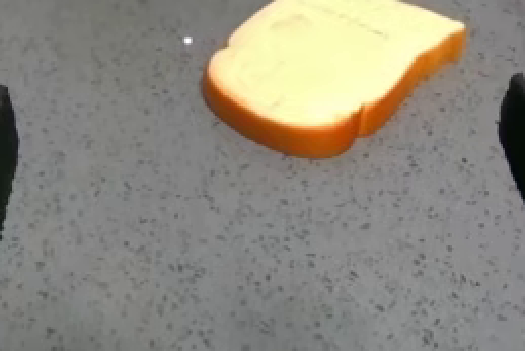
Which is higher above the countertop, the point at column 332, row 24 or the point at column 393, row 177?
the point at column 332, row 24
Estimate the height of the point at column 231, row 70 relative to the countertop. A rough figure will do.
20 mm
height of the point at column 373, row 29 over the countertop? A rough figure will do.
21 mm
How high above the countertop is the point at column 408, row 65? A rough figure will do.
20 mm
